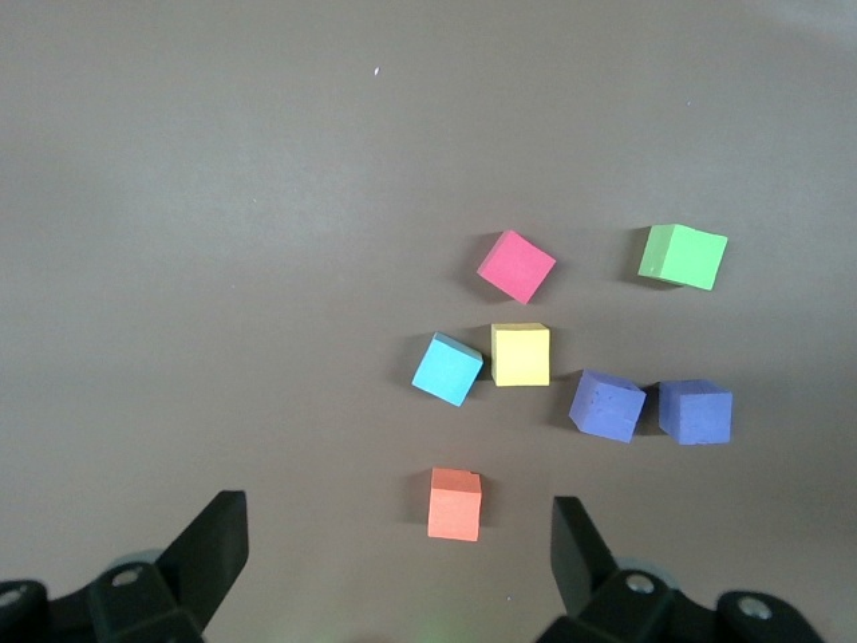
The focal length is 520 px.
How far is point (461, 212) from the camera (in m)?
0.620
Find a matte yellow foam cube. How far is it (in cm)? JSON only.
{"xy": [518, 344], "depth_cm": 58.0}
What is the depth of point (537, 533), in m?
0.679
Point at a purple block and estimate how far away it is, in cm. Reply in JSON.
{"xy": [608, 401], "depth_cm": 59.0}
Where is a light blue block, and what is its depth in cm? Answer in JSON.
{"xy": [450, 365], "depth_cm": 58.7}
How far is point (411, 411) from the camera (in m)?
0.658
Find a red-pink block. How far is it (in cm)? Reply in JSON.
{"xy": [516, 267], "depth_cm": 56.9}
